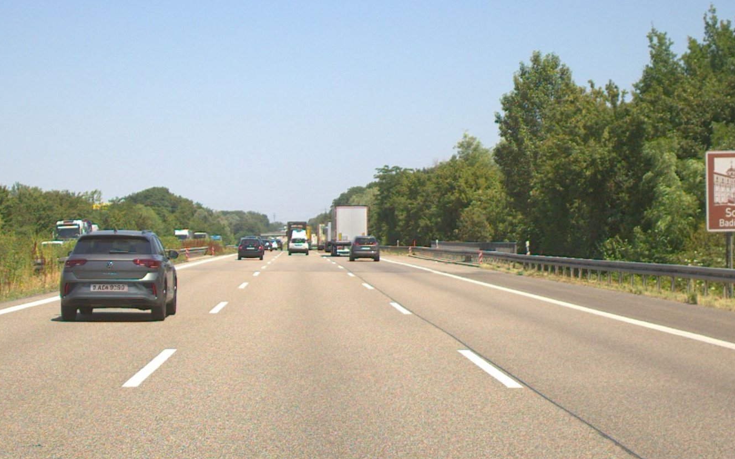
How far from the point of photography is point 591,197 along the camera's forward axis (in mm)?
76931

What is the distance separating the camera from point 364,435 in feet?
46.3

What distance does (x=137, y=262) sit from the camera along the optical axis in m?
30.0

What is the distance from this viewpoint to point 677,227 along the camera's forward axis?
62.8 m

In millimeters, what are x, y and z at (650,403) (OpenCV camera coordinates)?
(2528, 1548, 17013)

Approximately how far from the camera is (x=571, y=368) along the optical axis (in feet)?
69.4

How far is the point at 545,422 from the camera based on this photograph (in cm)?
1523

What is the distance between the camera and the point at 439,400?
17.2 m

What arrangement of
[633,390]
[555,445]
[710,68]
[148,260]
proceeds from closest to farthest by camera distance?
[555,445] → [633,390] → [148,260] → [710,68]

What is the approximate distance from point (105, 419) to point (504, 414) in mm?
3333

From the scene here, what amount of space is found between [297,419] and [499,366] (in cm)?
641

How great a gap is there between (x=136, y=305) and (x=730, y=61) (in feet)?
165

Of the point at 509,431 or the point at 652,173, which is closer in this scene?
the point at 509,431

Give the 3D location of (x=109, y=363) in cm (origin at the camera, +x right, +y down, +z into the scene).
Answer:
(-293, 151, 2146)

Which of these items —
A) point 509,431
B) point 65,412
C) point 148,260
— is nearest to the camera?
point 509,431

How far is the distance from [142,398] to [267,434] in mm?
3236

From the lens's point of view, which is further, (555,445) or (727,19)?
(727,19)

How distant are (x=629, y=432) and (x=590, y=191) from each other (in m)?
62.6

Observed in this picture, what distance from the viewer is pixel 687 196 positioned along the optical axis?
64.1 meters

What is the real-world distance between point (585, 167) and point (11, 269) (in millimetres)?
32691

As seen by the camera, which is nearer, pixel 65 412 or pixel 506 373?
pixel 65 412

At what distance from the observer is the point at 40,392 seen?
17.7 meters

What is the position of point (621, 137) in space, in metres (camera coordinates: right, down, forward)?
(10.45, -3.79, 78.61)
